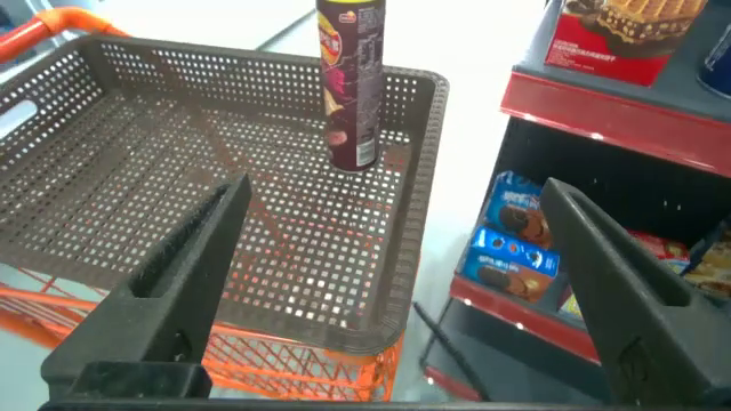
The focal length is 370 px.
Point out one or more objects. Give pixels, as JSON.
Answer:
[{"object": "cart", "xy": [114, 136]}, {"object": "maroon can", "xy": [351, 85]}]

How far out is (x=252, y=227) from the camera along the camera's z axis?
1.354 feet
